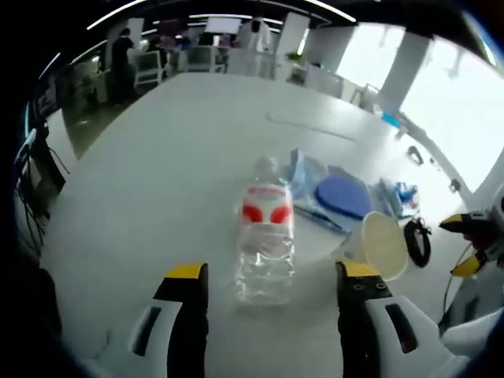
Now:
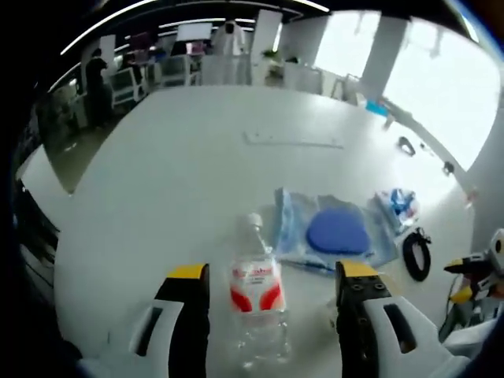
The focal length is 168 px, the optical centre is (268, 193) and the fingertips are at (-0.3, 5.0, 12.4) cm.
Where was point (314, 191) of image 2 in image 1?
[325, 162]
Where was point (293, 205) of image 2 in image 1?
[305, 166]
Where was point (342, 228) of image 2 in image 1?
[347, 193]
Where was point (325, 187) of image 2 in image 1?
[335, 163]
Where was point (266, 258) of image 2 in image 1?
[280, 184]
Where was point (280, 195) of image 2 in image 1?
[295, 154]
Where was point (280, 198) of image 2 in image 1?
[295, 155]
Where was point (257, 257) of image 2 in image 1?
[273, 182]
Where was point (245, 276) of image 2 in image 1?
[259, 192]
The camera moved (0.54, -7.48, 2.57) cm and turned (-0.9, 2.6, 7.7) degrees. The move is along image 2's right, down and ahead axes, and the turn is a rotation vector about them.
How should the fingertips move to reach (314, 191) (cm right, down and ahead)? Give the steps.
Match in image 1: (325, 162)
Lens distortion: small
Without the rotation = (325, 162) rotated by (0.9, -2.6, -7.7) degrees = (312, 153)
Parallax in y = 153 - 191 = -38 px
Pixels from centre = 153 - 193 = -40 px
Depth = (focal length · move down - pixels from centre · move ahead) / parallax = (168 · (-7.48) - (-40) · 2.57) / (-38) = (-1256.64 - (-102.8)) / (-38) = -1153.84 / (-38) = 30.4 cm
Right of the camera ≈ 8.6 cm
Down from the camera ≈ -0.4 cm
Offset = (right, down, depth) - fingertips = (8.6, -0.4, 30.4) - (-0.3, 5.0, 12.4) = (8.9, -5.4, 18.0) cm
Between the fingers? no
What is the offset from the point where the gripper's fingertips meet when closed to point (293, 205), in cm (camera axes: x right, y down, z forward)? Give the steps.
Match in image 1: (305, 166)
Lens distortion: small
Without the rotation = (305, 166) rotated by (0.9, -2.6, -7.7) degrees = (293, 159)
Parallax in y = 159 - 205 = -46 px
Pixels from centre = 159 - 193 = -34 px
Depth = (focal length · move down - pixels from centre · move ahead) / parallax = (168 · (-7.48) - (-34) · 2.57) / (-46) = (-1256.64 - (-87.38)) / (-46) = -1169.26 / (-46) = 25.4 cm
Right of the camera = (x - centre x) · depth / focal length = (293 - 268) · 25.4 / 168 = 3.8 cm
Down from the camera = (y - centre y) · depth / focal length = (205 - 193) · 25.4 / 168 = 1.8 cm
Offset = (right, down, depth) - fingertips = (3.8, 1.8, 25.4) - (-0.3, 5.0, 12.4) = (4.1, -3.2, 13.0) cm
Between the fingers? no
